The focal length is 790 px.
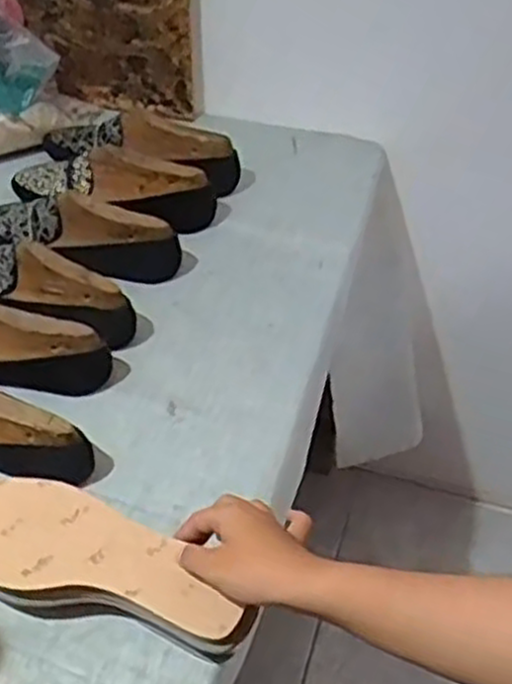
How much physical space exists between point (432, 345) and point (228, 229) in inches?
20.80

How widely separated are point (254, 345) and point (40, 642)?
1.158ft

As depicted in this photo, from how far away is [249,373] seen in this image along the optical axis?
0.78m

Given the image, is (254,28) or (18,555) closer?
(18,555)

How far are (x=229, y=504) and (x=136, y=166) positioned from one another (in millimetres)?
474

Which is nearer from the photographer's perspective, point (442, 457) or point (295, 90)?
point (295, 90)

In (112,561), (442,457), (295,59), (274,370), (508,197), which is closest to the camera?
(112,561)

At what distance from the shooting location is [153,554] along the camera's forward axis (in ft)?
1.92

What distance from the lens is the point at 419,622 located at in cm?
47.6

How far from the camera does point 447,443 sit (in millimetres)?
1455

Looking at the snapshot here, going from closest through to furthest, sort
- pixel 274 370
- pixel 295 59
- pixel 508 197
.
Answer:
pixel 274 370
pixel 295 59
pixel 508 197

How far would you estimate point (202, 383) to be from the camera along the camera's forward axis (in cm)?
77.5

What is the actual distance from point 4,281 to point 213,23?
1.383ft

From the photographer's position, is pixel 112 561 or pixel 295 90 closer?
pixel 112 561

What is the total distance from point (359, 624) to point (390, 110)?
0.63 meters

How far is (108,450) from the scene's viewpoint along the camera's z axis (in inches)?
28.56

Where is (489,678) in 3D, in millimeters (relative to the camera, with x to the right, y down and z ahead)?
(137, 197, 463)

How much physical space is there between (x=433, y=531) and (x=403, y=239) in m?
0.63

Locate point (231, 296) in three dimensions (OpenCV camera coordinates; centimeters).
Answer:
(-2.7, -4.9, 86.0)

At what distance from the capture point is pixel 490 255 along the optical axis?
1136 mm

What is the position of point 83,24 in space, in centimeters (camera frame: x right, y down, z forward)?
(-22.1, -40.6, 101.3)

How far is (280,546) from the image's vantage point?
52.7 centimetres

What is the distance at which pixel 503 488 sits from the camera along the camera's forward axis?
1.46 m
